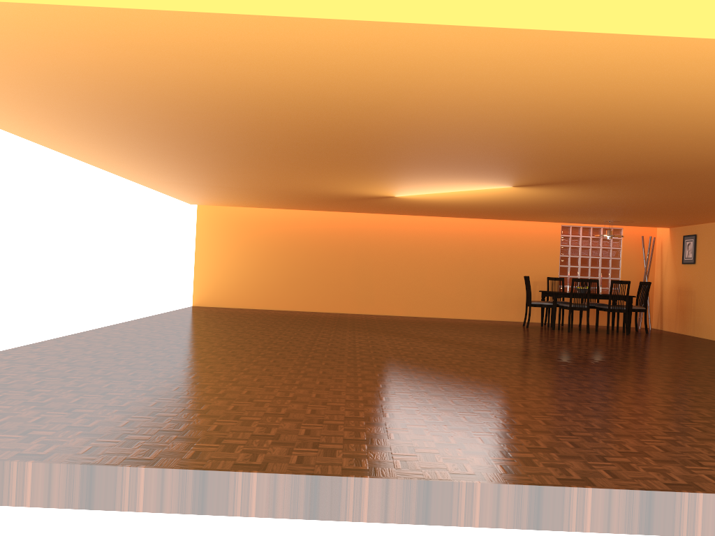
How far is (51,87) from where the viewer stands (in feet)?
11.4

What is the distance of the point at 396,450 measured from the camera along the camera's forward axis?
2.69 meters

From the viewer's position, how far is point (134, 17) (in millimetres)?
2399

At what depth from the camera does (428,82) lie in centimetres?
304

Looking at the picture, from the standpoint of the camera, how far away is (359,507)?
7.62 ft

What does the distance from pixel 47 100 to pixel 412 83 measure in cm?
228

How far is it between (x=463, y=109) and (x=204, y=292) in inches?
315

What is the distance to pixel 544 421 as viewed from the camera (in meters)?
3.38

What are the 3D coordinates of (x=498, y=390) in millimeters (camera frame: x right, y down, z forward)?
(959, 835, 4219)

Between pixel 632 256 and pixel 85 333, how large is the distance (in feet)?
28.9

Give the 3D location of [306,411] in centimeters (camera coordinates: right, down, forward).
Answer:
(-27, 77, 334)

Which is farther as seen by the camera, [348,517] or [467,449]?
[467,449]

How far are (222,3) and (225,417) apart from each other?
193 centimetres

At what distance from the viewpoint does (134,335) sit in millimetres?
6266

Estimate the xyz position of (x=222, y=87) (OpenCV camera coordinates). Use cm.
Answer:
(-72, -96, 331)

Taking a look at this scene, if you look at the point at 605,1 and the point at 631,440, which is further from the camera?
the point at 631,440

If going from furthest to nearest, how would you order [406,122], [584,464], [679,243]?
[679,243], [406,122], [584,464]

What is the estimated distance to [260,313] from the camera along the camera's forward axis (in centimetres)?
979

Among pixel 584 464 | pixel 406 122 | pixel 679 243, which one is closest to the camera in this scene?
pixel 584 464

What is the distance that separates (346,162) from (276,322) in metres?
3.52

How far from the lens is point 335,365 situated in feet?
16.3

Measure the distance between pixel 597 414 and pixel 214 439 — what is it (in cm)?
222

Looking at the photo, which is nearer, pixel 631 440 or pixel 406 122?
pixel 631 440
